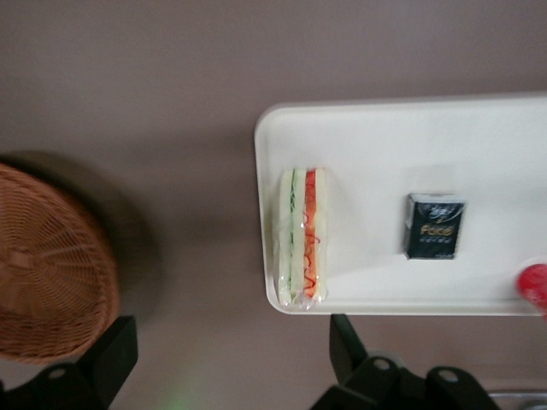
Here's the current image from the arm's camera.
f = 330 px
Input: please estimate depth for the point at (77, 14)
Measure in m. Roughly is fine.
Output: 0.34
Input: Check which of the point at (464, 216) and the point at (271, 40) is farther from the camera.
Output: point at (464, 216)
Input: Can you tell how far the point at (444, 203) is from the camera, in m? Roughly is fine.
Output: 0.36
